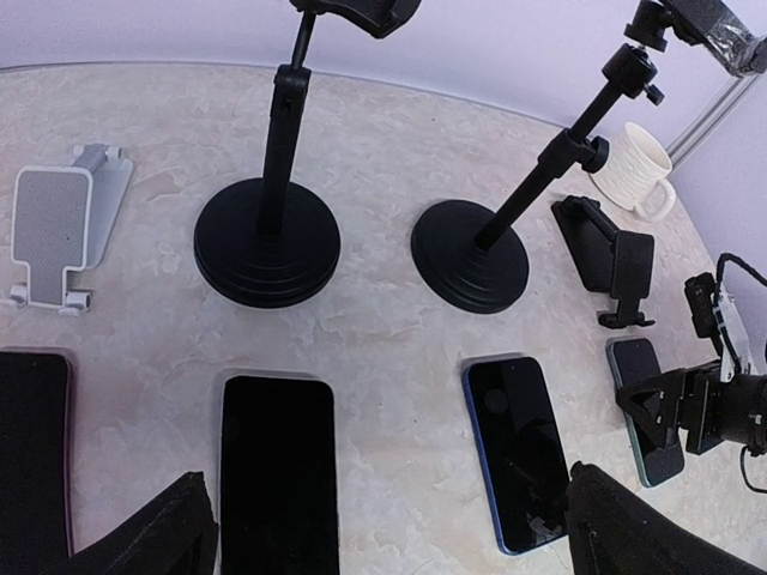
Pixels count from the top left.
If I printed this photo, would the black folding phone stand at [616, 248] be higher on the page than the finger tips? Yes.
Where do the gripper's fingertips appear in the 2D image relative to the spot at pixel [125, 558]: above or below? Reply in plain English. The gripper's fingertips appear above the spot at pixel [125, 558] in the 2D image.
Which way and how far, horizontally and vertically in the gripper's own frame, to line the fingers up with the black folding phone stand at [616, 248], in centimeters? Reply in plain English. You'd move 22.3 centimeters right and 3.9 centimeters down.
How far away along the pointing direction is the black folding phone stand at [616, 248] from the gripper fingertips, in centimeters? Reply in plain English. The black folding phone stand at [616, 248]: 28.1 centimeters.
